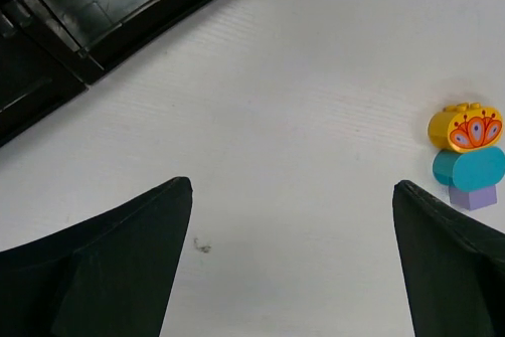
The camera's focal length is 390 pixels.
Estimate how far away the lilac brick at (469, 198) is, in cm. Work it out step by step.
Actual size: about 4.2 cm
Endpoints: (450, 199), (496, 197)
Apparent size = sqrt((496 - 450)^2 + (199 - 197)^2) = 46 px
Depth = focal length * actual size / apparent size = 390 * 4.2 / 46 = 35.6 cm
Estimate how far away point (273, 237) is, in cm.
34.9
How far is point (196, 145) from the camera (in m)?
0.323
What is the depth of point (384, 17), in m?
0.360
